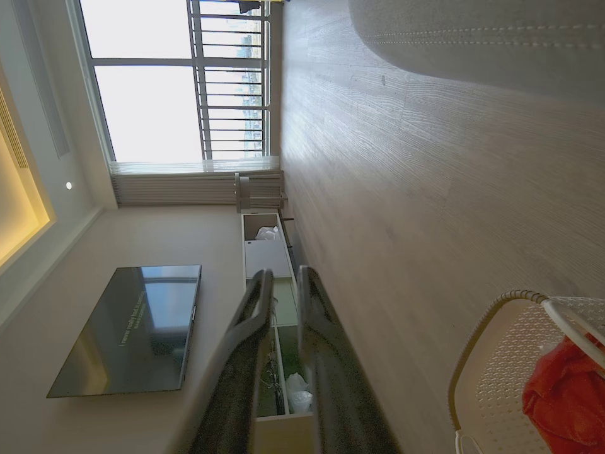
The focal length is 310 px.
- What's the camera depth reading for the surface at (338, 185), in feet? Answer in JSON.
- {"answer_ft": 5.2}
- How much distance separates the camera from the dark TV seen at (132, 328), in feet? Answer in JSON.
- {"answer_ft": 6.8}
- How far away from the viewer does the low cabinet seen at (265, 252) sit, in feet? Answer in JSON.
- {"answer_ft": 7.5}
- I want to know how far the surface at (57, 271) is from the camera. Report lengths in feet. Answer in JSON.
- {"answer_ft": 8.9}
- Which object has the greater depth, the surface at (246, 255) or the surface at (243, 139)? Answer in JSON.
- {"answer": "surface at (243, 139)"}
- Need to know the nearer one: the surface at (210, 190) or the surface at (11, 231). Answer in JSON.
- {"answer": "surface at (11, 231)"}
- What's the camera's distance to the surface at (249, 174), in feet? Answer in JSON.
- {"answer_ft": 11.5}
